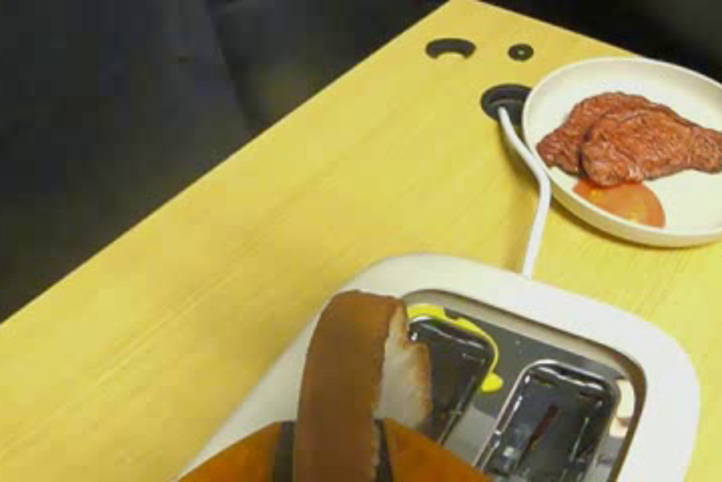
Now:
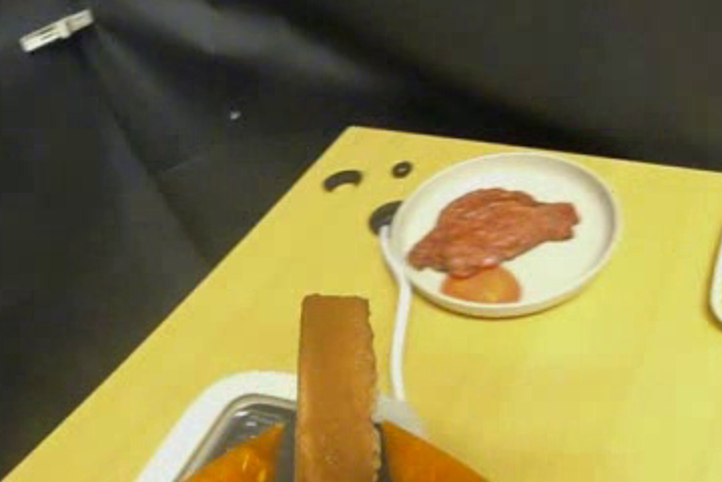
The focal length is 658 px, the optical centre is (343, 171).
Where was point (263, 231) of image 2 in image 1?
[340, 93]
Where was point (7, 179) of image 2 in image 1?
out of view
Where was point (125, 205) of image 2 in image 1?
[167, 42]
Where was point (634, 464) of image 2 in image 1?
out of view
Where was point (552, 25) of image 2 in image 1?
out of view
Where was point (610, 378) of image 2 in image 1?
out of view
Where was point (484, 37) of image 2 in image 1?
out of view
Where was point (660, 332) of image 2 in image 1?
out of view
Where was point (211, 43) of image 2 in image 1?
out of view
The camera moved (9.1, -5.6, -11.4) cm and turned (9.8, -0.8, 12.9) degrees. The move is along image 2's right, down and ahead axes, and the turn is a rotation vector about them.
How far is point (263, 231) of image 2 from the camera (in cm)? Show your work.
In image 1: (340, 93)
Lens distortion: too large to triangulate
Depth by eye ≈ 69.6 cm
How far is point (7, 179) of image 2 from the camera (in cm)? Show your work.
In image 1: out of view, so can't triangulate
Depth by eye ≈ 79.1 cm
